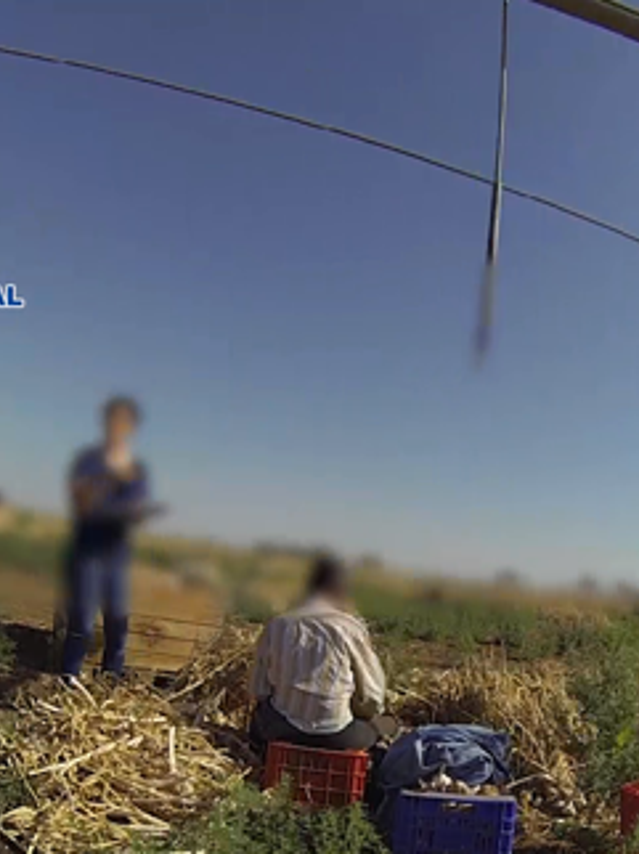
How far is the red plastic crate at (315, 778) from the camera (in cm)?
364.5
